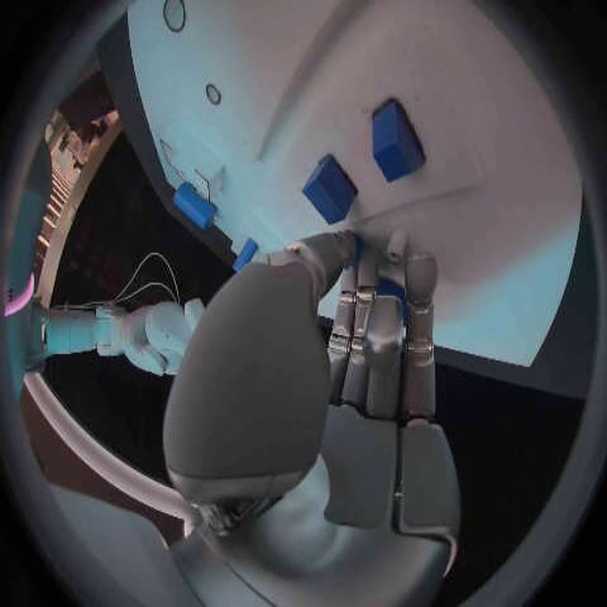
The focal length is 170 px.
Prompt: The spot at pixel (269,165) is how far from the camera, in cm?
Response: around 10 centimeters

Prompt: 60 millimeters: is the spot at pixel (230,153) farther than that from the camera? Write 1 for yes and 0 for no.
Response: 1

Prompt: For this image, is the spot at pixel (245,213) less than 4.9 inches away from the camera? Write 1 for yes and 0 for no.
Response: 0

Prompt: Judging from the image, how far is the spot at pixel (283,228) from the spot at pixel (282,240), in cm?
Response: around 2 centimeters

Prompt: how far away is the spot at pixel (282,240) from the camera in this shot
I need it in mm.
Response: around 175 millimeters

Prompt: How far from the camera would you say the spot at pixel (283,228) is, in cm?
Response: around 15 centimeters

